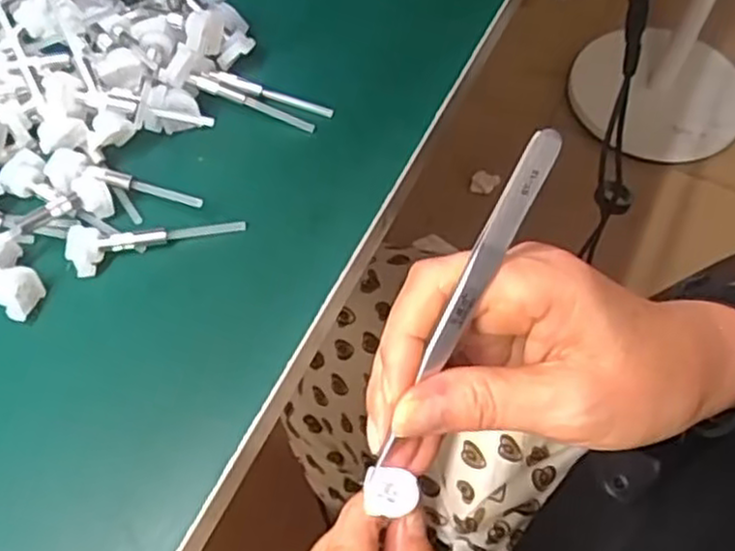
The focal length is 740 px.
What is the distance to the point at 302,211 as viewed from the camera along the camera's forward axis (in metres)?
0.310

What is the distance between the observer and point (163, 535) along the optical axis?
240mm

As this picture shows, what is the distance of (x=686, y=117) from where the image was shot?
1169 mm

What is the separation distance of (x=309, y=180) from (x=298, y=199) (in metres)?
0.012

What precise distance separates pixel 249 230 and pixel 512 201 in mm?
117

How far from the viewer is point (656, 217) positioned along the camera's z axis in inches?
46.20

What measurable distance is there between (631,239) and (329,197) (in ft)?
3.170

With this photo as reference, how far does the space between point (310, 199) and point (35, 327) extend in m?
0.119

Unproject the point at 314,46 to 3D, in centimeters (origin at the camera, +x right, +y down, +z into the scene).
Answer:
(-2.4, -10.6, 34.1)

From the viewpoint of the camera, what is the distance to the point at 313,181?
0.317 m

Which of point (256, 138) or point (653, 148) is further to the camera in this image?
point (653, 148)

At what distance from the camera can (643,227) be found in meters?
1.174

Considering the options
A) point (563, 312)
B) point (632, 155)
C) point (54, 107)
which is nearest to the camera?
point (563, 312)

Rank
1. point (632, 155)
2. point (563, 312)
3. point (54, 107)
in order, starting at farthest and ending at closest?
point (632, 155), point (54, 107), point (563, 312)

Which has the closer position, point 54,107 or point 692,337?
point 692,337

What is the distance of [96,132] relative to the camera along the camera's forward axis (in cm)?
30.5

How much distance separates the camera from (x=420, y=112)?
327 millimetres

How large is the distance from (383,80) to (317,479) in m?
0.412

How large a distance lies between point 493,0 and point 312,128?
0.119 m

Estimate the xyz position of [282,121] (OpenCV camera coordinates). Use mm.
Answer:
(-37, -68, 324)

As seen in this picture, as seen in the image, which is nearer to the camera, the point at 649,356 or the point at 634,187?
the point at 649,356

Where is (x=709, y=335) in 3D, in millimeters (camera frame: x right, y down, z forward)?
(123, 22, 265)

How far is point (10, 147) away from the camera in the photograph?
310 millimetres
